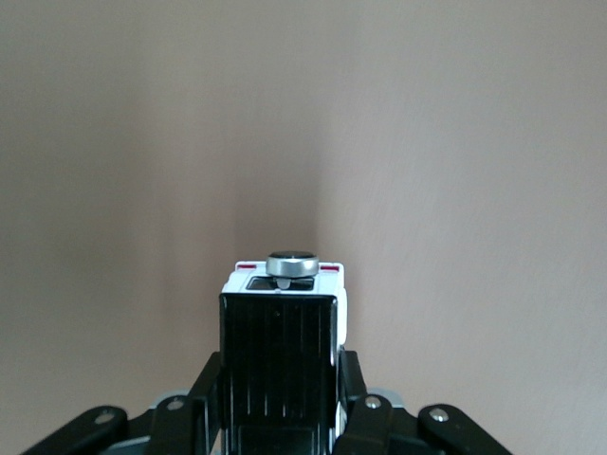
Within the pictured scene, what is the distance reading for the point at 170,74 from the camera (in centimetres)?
24.0

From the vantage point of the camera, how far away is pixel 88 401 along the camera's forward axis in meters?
0.253

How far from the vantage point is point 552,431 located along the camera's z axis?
239 mm

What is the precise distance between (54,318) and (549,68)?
0.365 metres

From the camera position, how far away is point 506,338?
0.238 metres

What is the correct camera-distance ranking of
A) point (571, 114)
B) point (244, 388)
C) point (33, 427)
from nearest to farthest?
point (244, 388) → point (571, 114) → point (33, 427)

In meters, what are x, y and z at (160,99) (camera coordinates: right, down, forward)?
(-0.096, -0.087, 0.241)

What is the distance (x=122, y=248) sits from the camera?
247mm

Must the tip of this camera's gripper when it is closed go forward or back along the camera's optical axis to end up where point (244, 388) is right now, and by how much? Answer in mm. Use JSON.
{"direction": "back", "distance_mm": 32}

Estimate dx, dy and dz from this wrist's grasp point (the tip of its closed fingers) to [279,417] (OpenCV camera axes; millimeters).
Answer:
(1, 4, -33)

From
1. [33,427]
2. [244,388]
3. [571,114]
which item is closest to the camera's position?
[244,388]

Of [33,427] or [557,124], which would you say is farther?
[33,427]

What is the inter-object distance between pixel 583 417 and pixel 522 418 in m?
0.039

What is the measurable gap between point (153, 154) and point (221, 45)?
8.4 cm

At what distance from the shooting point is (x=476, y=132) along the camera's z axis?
9.18 inches

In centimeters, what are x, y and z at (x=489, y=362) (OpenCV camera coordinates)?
(12.0, 8.6, 23.9)

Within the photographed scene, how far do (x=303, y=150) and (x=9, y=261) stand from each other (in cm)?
21.5

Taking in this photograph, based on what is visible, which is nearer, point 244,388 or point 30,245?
point 244,388

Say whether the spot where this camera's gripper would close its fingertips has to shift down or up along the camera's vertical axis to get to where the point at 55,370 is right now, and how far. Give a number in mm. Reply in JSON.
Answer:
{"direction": "down", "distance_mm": 34}

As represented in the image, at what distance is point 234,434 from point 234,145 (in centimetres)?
17.0

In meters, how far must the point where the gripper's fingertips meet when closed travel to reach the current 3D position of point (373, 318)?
0.094

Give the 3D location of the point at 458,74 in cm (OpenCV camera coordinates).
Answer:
(9.7, -10.0, 23.2)

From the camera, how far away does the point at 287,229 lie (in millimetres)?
241

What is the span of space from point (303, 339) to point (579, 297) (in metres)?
0.206

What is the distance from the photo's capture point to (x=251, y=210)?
0.242 metres

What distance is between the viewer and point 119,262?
0.811 ft

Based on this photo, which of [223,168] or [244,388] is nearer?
[244,388]
